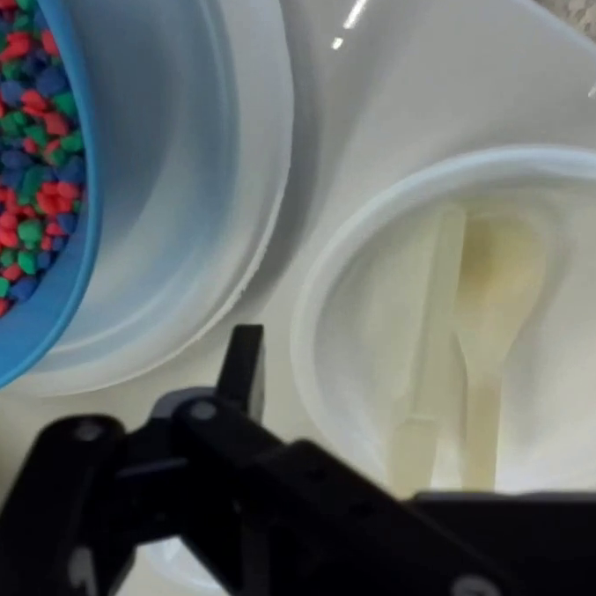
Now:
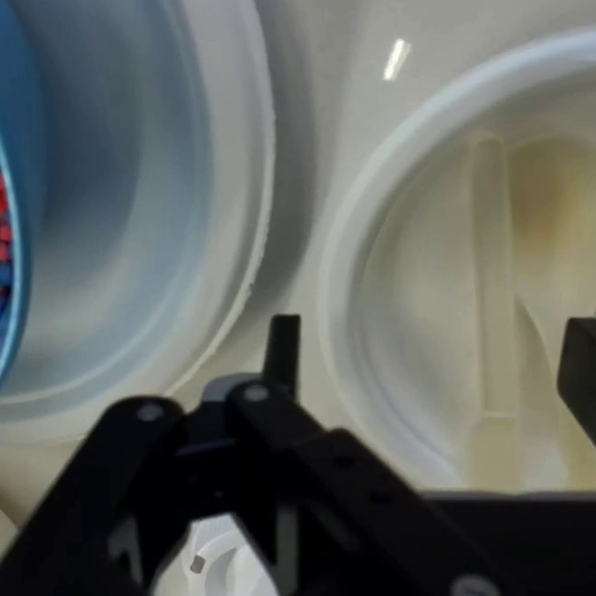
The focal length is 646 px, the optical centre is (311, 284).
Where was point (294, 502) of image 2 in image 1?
on the gripper
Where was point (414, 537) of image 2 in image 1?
on the gripper
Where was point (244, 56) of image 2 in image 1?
[276, 116]
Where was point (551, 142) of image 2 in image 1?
[499, 219]
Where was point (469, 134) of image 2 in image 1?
[439, 203]
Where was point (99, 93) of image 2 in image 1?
[137, 111]
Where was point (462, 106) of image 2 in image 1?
[439, 183]
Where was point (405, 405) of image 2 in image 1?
[348, 401]
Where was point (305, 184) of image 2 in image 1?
[300, 215]
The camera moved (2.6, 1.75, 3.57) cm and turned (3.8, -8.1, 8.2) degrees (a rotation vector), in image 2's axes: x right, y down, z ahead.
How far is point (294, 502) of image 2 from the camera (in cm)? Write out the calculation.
Same point in image 1: it moves with the camera, so can't triangulate
Estimated depth ≈ 9.6 cm
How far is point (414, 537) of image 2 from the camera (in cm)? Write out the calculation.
Same point in image 1: it moves with the camera, so can't triangulate
Estimated depth ≈ 7.7 cm
